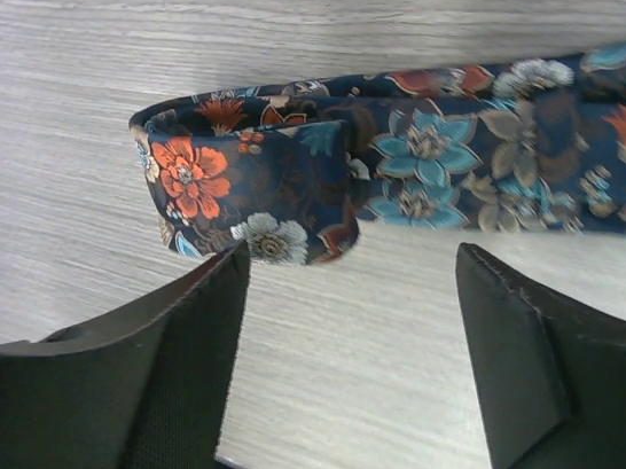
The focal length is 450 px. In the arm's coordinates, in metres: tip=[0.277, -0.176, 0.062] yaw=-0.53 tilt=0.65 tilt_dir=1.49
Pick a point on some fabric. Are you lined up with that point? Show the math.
Fabric: pixel (610, 139)
Spot straight below the gripper: (364, 245)
Gap right in the picture ~ 0.076 m
Gap up in the picture ~ 0.037 m
Picture right, in the arm's axes = (cos(yaw), sin(yaw)) = (cos(-0.53), sin(-0.53)) = (0.863, -0.506)
Picture up, in the arm's axes = (-sin(yaw), cos(yaw)) = (0.506, 0.863)
Move = gap right * picture right + gap up * picture up = 0.076 * (0.863, -0.506) + 0.037 * (0.506, 0.863) = (0.084, -0.007) m
Goal = tip + move = (0.277, -0.176) + (0.084, -0.007) = (0.361, -0.183) m
Distance to move = sqrt(0.084**2 + (-0.007)**2) = 0.084 m
Lined up (within 0.02 m)? 0.084 >= 0.02, so no
